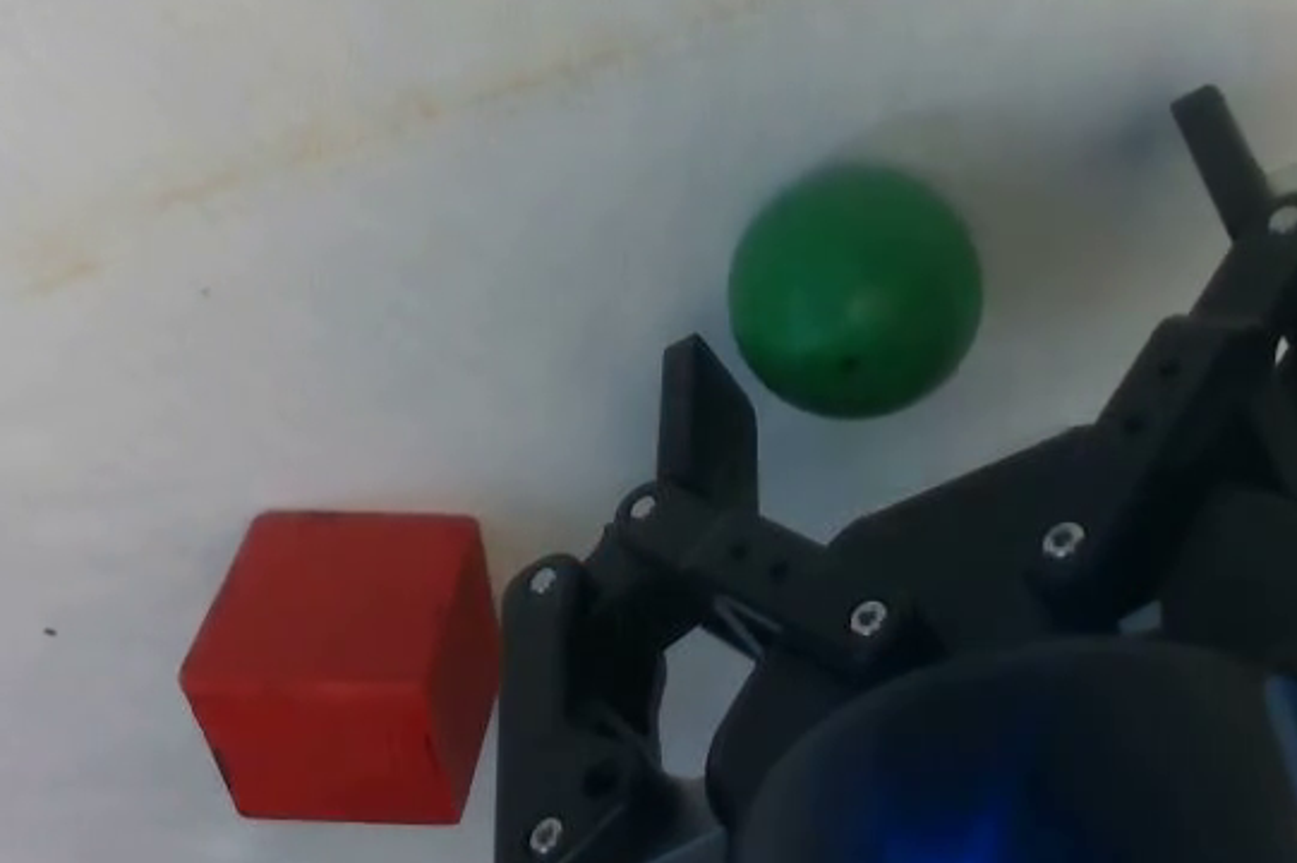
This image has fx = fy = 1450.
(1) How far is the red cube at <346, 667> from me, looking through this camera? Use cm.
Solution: 29.3 cm
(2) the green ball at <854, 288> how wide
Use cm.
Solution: 4.2 cm
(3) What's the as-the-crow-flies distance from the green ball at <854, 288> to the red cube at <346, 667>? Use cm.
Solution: 13.5 cm
